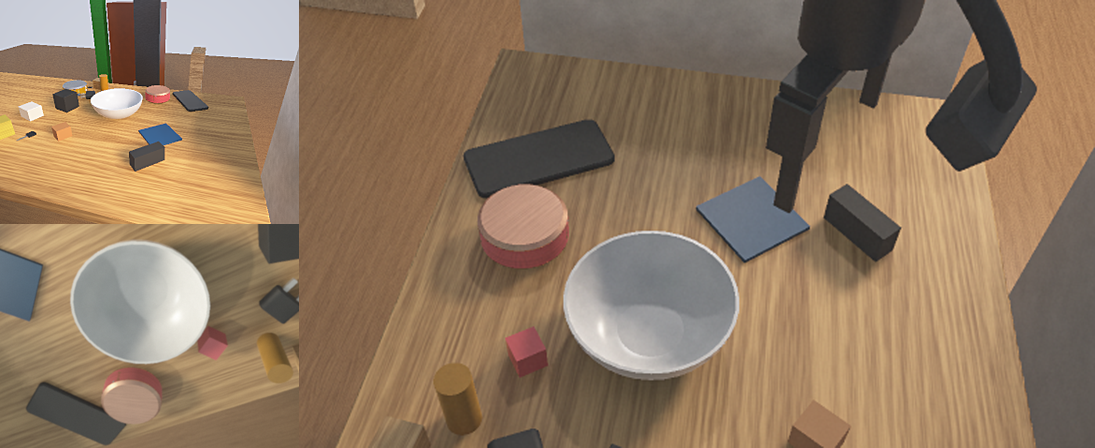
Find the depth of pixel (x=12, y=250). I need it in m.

0.409 m

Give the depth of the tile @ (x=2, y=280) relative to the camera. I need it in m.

0.425 m

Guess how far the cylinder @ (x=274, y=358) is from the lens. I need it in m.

0.407 m

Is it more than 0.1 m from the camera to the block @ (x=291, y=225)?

yes

